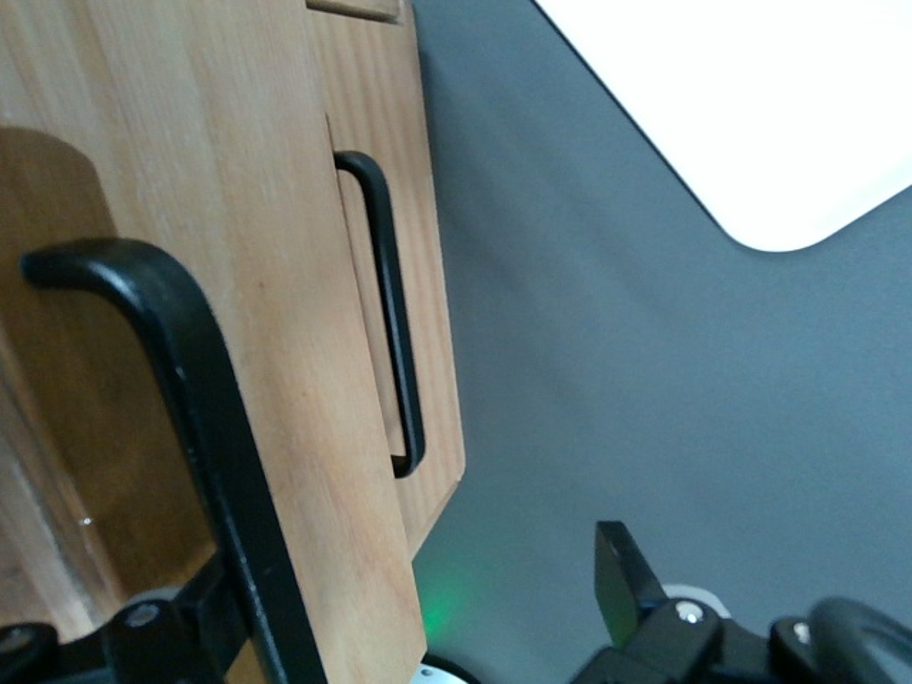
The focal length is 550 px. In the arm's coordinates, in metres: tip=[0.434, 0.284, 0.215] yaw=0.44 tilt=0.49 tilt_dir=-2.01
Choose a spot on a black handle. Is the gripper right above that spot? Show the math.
Black handle: at (359, 164)
Spot straight below the gripper: (586, 282)
Error right in the picture ~ -0.078 m
Error up in the picture ~ 0.085 m
Picture right, in the arm's axes = (cos(yaw), sin(yaw)) = (cos(0.44), sin(0.44)) = (0.905, 0.426)
Picture up, in the arm's axes = (-sin(yaw), cos(yaw)) = (-0.426, 0.905)
Move = error right * picture right + error up * picture up = -0.078 * (0.905, 0.426) + 0.085 * (-0.426, 0.905) = (-0.107, 0.044) m
Target = tip + move = (0.434, 0.284) + (-0.107, 0.044) = (0.327, 0.328) m
Length of the move = sqrt((-0.107)**2 + 0.044**2) = 0.116 m
Lined up (within 0.02 m)? 0.116 >= 0.02, so no
